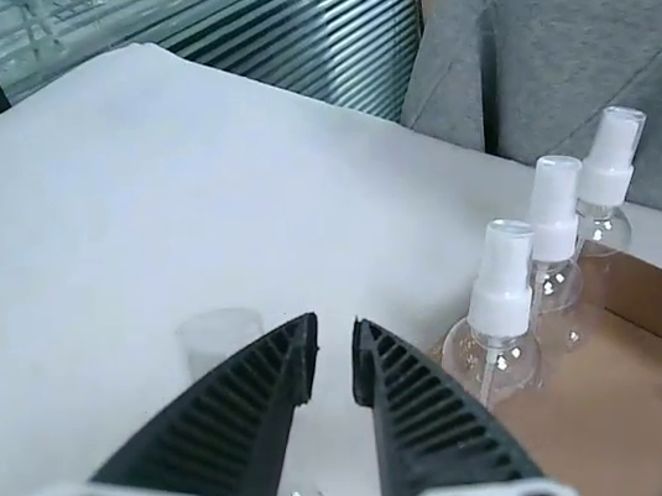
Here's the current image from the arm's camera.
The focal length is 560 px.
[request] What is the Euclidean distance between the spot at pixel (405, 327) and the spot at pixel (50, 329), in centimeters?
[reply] approximately 25.2 cm
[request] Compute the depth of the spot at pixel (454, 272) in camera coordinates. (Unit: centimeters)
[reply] approximately 43.3 cm
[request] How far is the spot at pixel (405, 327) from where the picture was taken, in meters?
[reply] approximately 0.396 m
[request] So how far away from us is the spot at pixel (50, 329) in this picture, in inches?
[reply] approximately 16.0 in
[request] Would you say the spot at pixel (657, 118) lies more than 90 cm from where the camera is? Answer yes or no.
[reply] no
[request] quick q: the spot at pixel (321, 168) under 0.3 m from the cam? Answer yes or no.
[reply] no
